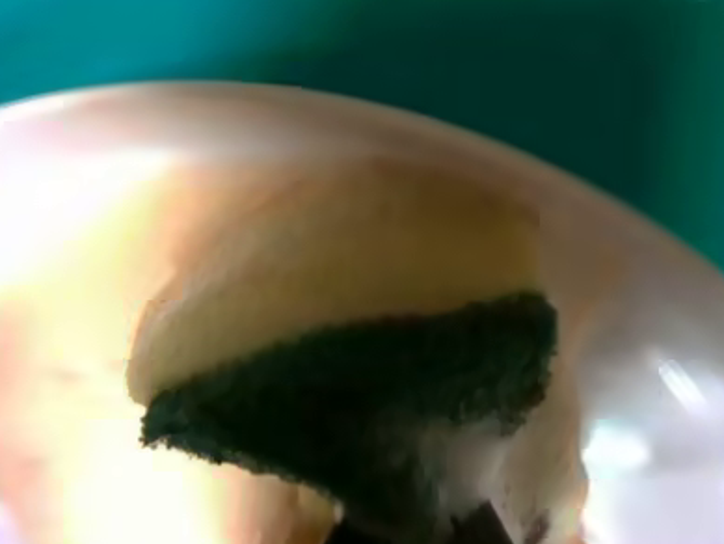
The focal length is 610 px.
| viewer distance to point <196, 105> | 8.9 cm |
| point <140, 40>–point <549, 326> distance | 7.1 cm |
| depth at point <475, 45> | 7.7 cm |
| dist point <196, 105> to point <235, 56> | 0.9 cm |
